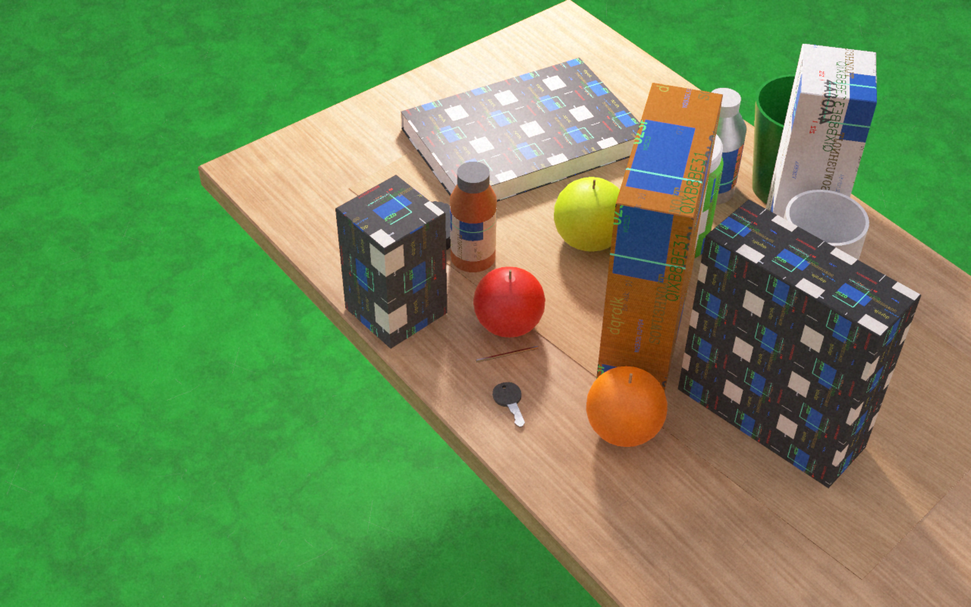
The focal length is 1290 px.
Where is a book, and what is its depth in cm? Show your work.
Pixel: (524, 129)
Endpoints: (426, 163), (623, 104)
Apparent size = sqrt((623 - 426)^2 + (163 - 104)^2) = 206 px
Real size: about 22.4 cm
Depth = focal length * real size / apparent size = 1290 * 22.4 / 206 = 140.3 cm
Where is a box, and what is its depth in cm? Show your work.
Pixel: (393, 259)
Endpoints: (386, 179), (403, 340)
Apparent size = sqrt((403 - 386)^2 + (340 - 179)^2) = 162 px
Real size: about 14.8 cm
Depth = focal length * real size / apparent size = 1290 * 14.8 / 162 = 117.9 cm
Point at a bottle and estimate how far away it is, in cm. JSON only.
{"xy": [472, 218], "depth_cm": 119.5}
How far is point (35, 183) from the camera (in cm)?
229.0
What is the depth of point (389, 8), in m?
2.674
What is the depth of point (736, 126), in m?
1.256
